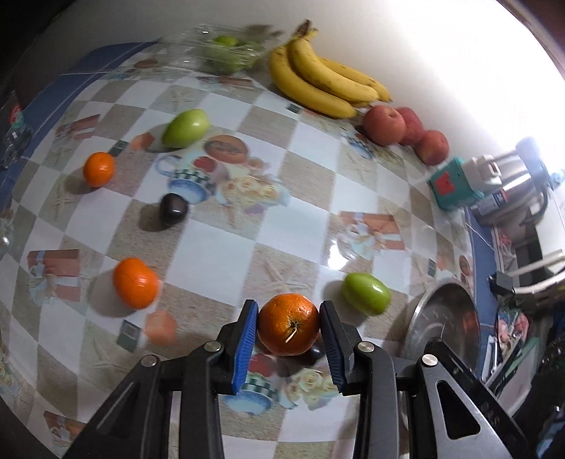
Query: The dark plum @ [172, 210] is how far from the camera? Roughly is fine. Say it as you would aloud.
Result: Sixteen centimetres
Query: Point to a green fruit.
Result: [366, 293]
Query: Find the real distance, not the image one, between point [137, 135] and point [310, 269]. Roughly is fine. Say it as you would aloud.
Result: Twenty-six centimetres
